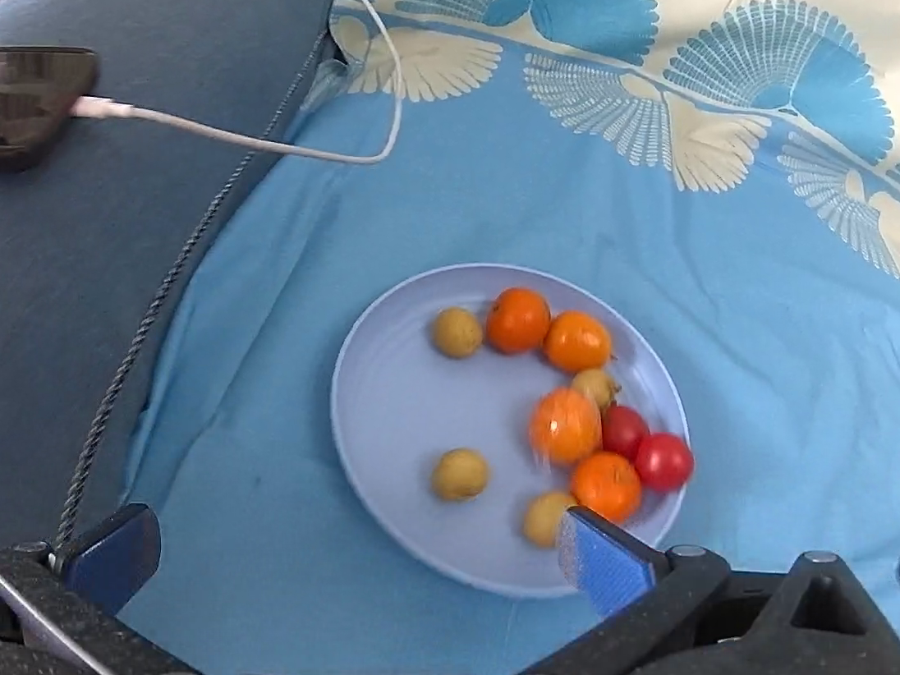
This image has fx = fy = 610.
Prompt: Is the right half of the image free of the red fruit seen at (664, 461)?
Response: no

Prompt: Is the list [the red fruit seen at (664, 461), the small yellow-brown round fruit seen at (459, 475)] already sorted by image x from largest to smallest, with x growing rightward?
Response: yes

